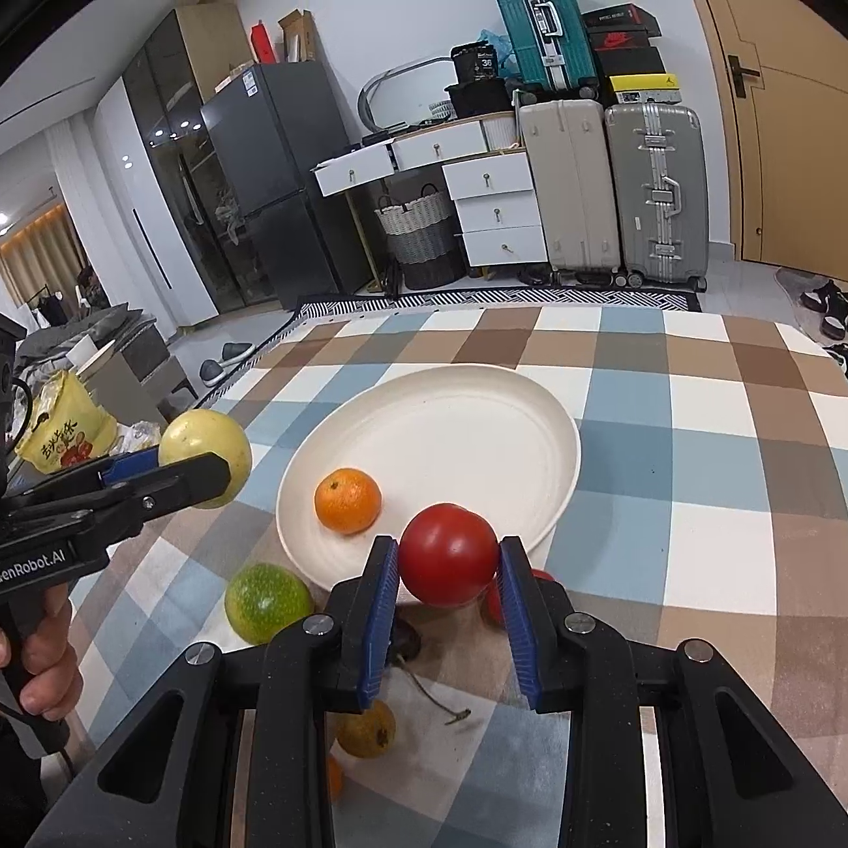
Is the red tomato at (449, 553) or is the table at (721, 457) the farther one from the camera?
It would be the table.
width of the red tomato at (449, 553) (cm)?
Around 3.2 centimeters across.
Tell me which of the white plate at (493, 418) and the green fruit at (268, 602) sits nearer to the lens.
The green fruit is closer.
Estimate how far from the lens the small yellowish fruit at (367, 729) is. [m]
Depth: 0.151 meters.
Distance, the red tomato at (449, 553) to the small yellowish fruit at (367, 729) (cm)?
roughly 11.0 centimeters
